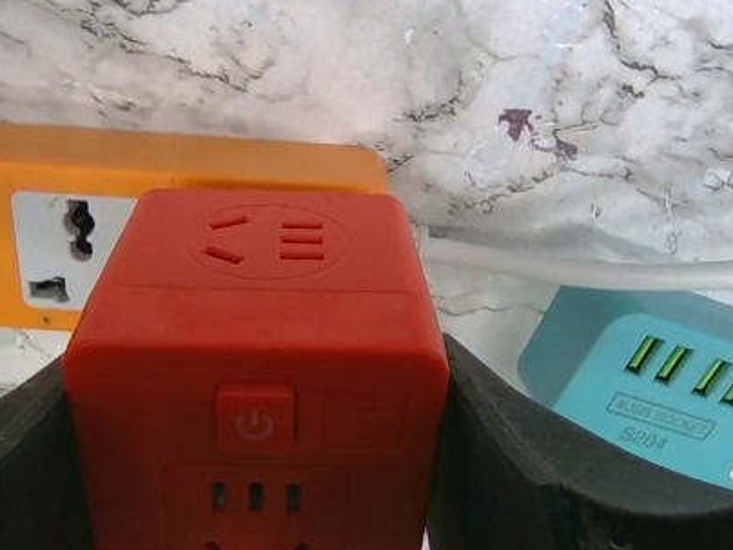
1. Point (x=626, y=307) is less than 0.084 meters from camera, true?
No.
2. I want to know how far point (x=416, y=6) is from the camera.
0.187 meters.
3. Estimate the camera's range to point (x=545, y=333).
0.228 meters.
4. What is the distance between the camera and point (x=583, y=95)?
0.201 meters.
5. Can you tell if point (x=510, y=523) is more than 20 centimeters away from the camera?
No.
